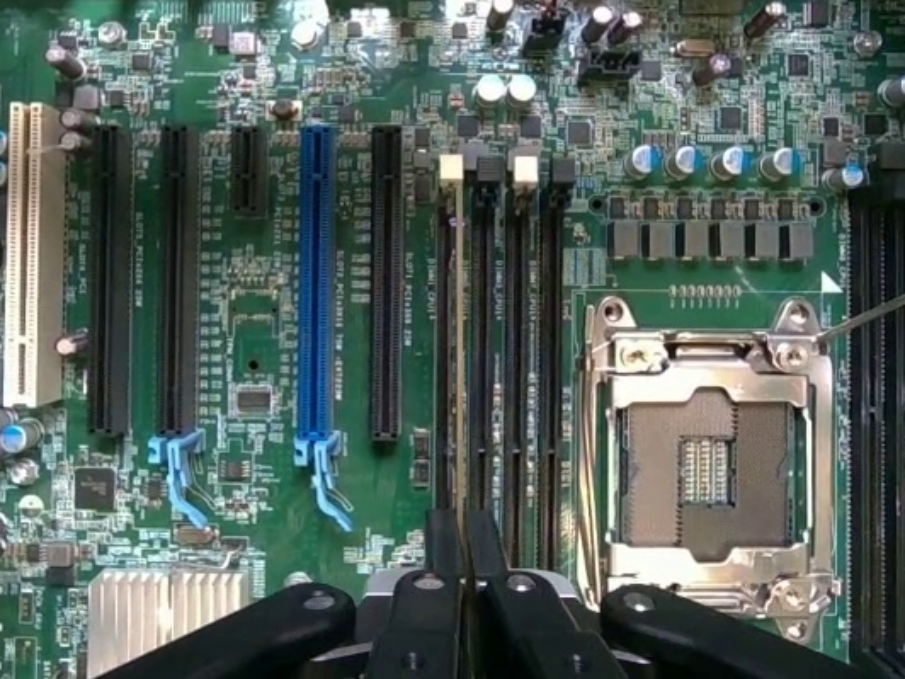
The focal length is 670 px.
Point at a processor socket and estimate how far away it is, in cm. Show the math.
Position in the image: (706, 456)
Edge pixels: (582, 468), (832, 468)
Apparent size = 832 − 582 = 250 px
Physical size ≈ 7.6 cm
Distance from the camera = focal length × physical size / apparent size = 670 × 7.6 / 250 = 20.4 cm
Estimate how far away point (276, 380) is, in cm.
20.1
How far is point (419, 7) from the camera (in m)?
0.20
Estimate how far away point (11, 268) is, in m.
0.19
